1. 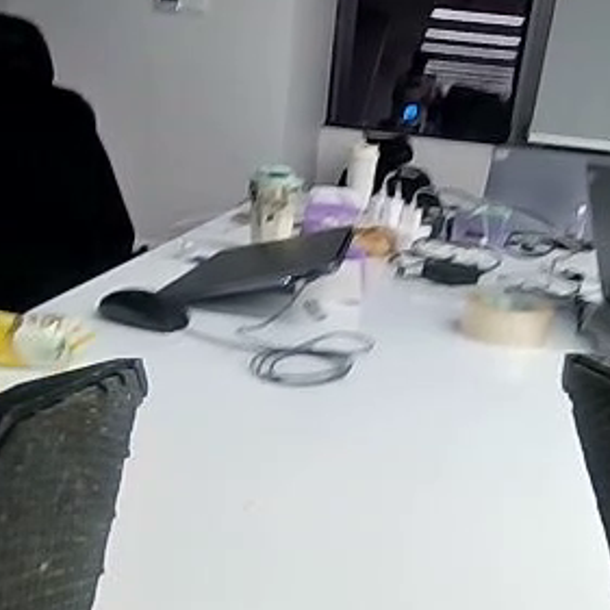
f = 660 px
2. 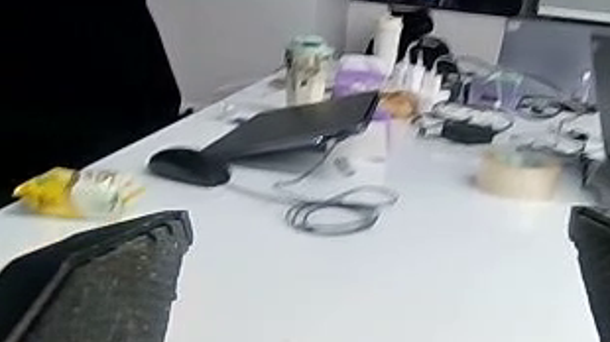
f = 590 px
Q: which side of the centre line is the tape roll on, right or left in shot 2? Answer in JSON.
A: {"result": "right"}
